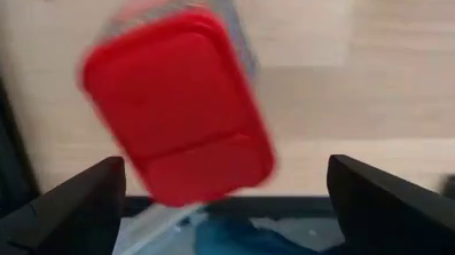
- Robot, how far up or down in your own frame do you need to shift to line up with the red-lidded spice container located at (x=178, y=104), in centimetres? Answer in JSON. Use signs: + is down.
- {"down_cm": -1.8}
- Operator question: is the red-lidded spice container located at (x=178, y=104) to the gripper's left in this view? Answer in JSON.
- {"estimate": true}
